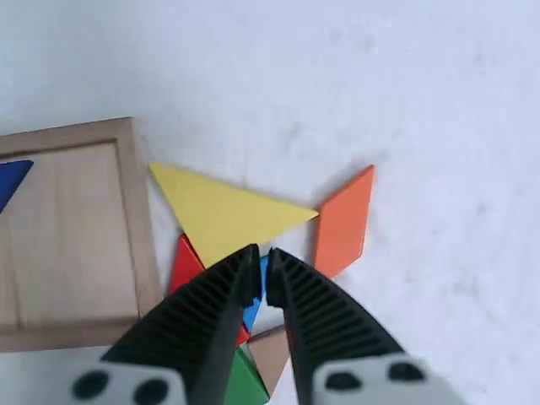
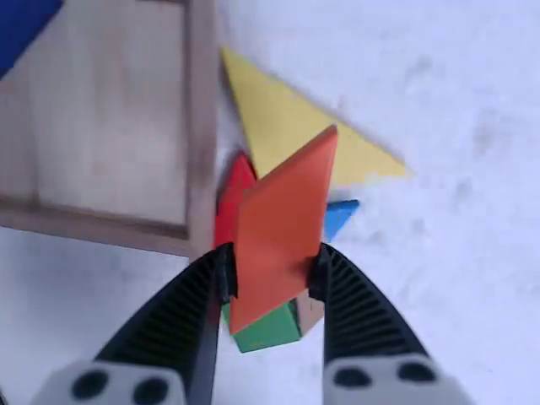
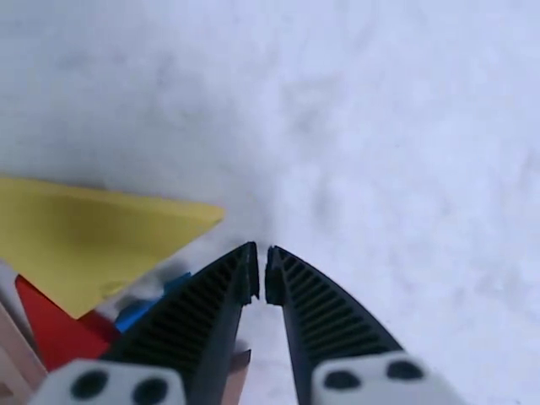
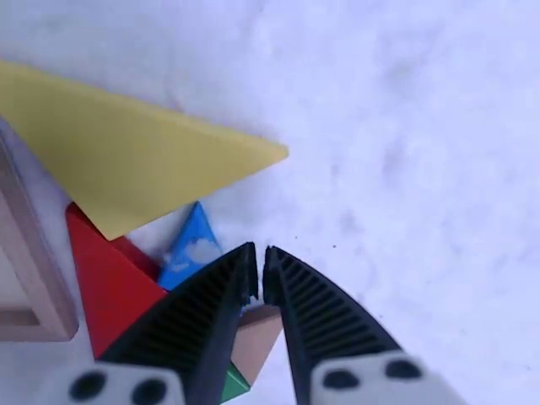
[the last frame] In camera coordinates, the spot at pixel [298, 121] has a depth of 11.9 centimeters.
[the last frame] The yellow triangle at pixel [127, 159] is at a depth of 11.6 centimeters.
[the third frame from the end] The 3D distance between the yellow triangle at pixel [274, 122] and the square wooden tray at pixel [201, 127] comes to 3.2 centimeters.
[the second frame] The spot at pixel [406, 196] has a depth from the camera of 18.6 centimeters.
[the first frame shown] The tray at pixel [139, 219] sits 21.4 centimeters from the camera.
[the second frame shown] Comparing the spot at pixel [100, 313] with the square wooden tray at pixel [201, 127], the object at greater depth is the spot at pixel [100, 313].
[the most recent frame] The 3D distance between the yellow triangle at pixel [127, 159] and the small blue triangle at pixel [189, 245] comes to 3.5 centimeters.
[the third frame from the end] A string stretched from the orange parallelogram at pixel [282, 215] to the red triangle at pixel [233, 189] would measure 6.4 centimeters.
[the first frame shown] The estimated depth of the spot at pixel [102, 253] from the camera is 21.6 centimeters.
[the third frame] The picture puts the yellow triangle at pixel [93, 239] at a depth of 12.5 centimeters.
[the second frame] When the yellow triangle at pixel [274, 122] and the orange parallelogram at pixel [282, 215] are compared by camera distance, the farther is the yellow triangle.
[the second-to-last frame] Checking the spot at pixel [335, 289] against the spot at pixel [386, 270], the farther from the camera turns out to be the spot at pixel [386, 270].
